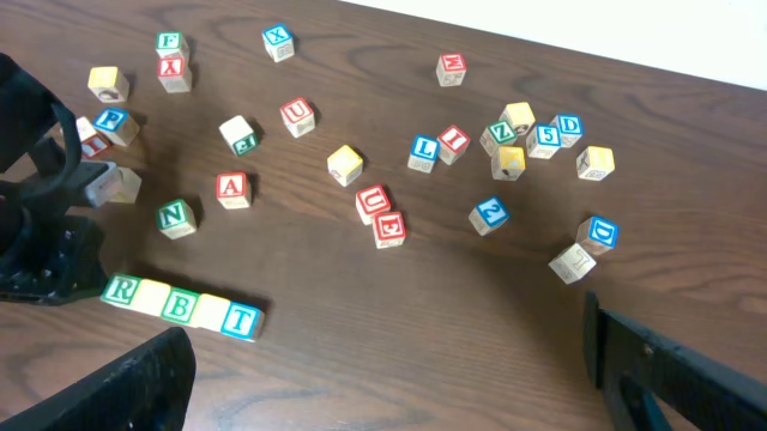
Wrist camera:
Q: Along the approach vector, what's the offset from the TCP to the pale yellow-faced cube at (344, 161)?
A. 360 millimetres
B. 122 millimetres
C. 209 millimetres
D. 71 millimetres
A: A
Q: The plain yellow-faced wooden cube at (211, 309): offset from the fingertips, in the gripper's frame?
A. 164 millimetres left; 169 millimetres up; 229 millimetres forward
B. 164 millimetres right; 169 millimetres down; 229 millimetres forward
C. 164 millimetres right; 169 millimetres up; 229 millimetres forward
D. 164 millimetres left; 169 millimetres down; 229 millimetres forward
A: D
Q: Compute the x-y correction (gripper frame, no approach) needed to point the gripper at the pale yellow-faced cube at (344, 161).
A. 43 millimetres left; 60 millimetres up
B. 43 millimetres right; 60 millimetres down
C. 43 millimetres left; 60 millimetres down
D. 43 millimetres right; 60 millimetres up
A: C
